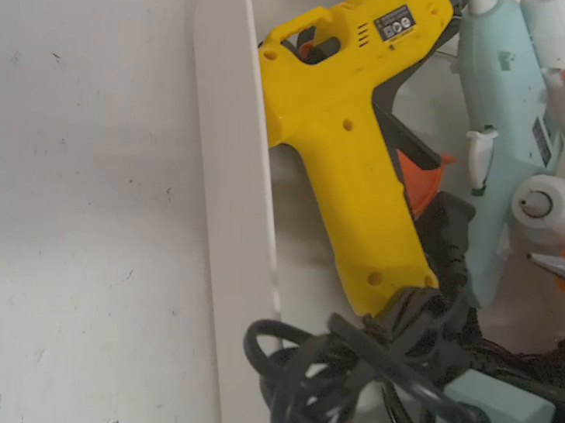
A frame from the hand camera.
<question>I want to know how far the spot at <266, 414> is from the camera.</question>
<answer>Roughly 196 millimeters.</answer>
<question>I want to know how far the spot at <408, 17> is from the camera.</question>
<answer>Roughly 238 millimeters.</answer>
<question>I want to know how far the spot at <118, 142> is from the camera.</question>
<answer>Roughly 224 millimeters.</answer>
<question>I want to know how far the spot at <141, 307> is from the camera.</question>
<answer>Roughly 221 millimeters.</answer>
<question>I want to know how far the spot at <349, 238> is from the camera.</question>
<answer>Roughly 223 millimeters.</answer>
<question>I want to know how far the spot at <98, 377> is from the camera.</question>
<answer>Roughly 208 millimeters.</answer>
